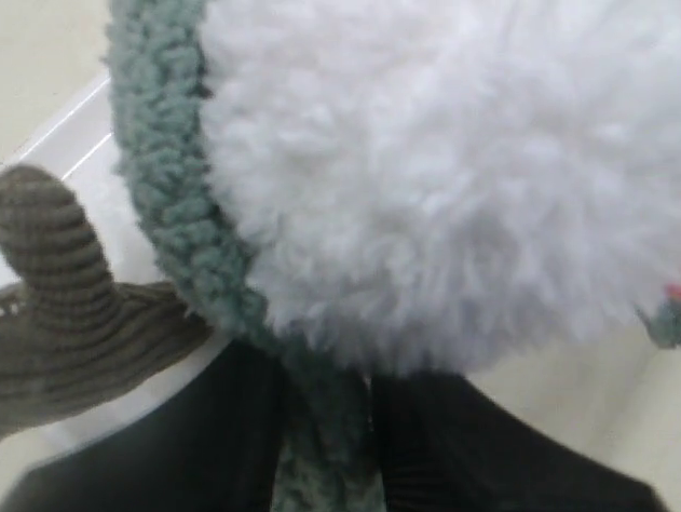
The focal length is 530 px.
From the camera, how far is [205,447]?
0.064m

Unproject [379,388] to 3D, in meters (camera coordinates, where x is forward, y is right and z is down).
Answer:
(0.107, 0.008, 0.026)

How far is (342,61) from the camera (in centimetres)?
8.7

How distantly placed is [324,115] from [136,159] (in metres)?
0.033

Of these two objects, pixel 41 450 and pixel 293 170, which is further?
pixel 41 450

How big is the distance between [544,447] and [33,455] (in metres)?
0.211

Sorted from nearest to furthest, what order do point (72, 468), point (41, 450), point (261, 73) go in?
point (72, 468) → point (261, 73) → point (41, 450)

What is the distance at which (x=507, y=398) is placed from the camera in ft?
0.756

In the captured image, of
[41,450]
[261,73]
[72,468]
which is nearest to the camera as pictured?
[72,468]

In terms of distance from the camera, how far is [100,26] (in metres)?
0.242

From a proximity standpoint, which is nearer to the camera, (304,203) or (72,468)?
(72,468)

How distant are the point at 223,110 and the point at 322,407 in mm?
57

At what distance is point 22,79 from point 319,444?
0.727 feet

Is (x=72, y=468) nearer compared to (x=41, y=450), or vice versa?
(x=72, y=468)

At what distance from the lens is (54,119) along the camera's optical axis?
0.765 feet

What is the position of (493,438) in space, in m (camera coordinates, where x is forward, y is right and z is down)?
(0.069, 0.019, 0.023)

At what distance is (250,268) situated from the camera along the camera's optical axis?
0.307 feet

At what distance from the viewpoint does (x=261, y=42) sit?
0.088 m

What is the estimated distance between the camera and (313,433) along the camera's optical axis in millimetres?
104

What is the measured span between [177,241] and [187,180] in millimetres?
11

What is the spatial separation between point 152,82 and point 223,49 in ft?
0.044

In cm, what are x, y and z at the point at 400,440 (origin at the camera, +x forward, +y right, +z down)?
(9.0, 1.0, 3.0)

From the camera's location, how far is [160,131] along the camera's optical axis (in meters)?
0.089
